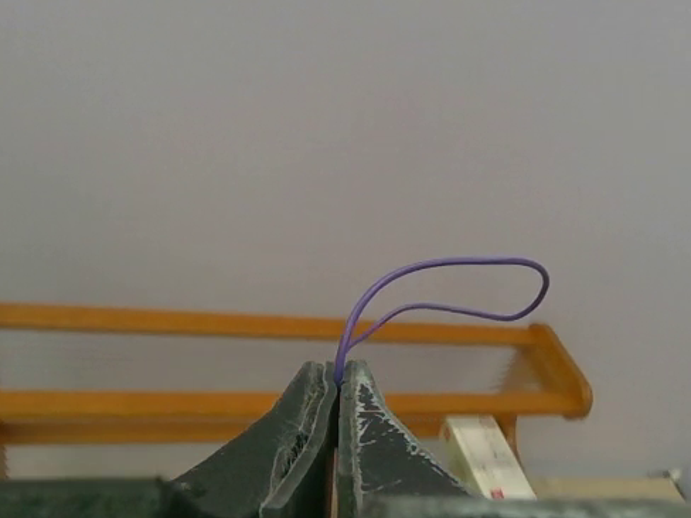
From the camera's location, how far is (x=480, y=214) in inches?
22.02

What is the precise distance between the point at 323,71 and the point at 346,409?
396mm

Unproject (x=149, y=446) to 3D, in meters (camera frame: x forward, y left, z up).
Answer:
(0.558, 0.178, -0.171)

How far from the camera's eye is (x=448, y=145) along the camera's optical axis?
20.22 inches

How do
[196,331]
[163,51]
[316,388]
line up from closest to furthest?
1. [316,388]
2. [163,51]
3. [196,331]

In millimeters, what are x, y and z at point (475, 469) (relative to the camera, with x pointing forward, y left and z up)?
(568, -123, -200)

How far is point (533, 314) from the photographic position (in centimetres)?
64.6

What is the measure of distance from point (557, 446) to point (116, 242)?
2.017ft

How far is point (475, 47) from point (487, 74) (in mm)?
25

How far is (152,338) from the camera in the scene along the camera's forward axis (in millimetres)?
543

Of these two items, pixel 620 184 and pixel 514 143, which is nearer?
pixel 514 143

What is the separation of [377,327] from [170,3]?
0.299 m

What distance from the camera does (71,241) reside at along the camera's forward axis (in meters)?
0.526

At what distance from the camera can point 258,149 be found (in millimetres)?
496

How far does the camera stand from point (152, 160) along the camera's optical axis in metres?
0.492

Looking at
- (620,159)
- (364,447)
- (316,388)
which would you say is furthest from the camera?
(620,159)

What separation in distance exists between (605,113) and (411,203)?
0.601ft

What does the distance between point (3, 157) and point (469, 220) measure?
389mm

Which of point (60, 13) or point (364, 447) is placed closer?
point (364, 447)

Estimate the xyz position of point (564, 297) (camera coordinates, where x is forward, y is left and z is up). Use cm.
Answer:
(63.9, -23.4, -4.2)

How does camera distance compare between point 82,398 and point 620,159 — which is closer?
point 82,398

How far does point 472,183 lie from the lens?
0.538 metres

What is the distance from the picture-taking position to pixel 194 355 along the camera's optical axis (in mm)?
564
